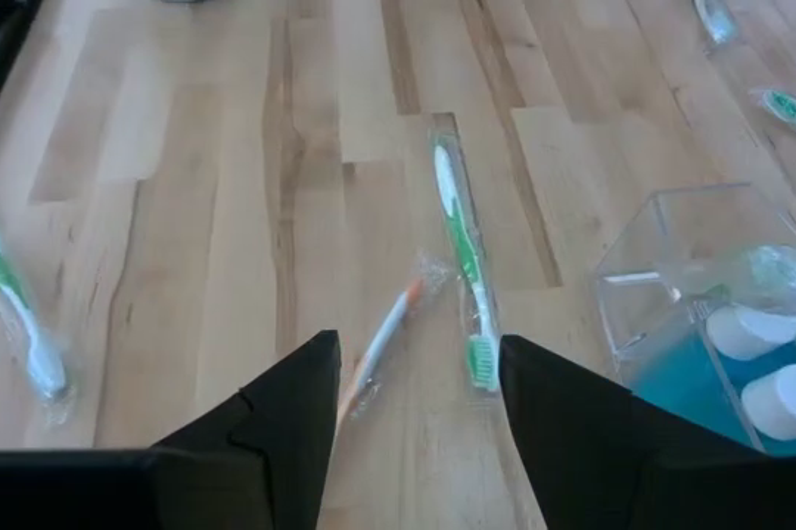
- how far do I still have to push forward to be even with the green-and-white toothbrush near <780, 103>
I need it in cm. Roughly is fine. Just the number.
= 28
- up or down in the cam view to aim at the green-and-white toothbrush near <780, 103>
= up
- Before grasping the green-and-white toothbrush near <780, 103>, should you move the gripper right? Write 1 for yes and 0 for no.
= 1
